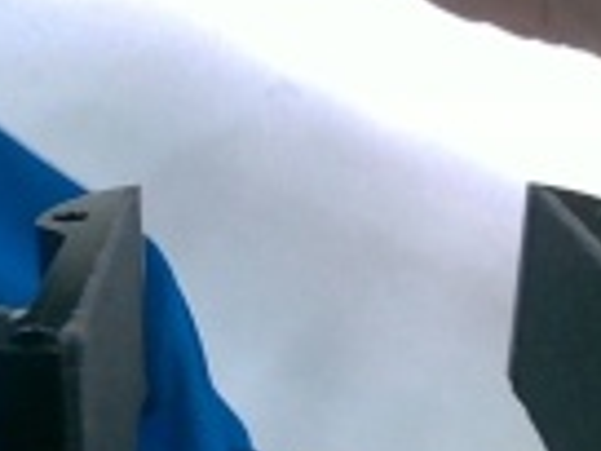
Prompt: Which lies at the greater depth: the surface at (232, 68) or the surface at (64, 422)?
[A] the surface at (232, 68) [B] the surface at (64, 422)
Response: A

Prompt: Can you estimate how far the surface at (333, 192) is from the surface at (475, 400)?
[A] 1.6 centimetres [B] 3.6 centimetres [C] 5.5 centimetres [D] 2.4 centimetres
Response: C

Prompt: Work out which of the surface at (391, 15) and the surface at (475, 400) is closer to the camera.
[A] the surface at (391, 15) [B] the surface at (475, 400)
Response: B

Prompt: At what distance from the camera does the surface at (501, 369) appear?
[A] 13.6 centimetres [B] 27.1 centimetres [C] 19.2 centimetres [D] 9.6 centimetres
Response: C

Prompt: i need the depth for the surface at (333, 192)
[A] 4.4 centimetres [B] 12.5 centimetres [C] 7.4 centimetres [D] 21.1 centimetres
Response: D

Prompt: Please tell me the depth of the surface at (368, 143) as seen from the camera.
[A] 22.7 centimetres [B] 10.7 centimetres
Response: A

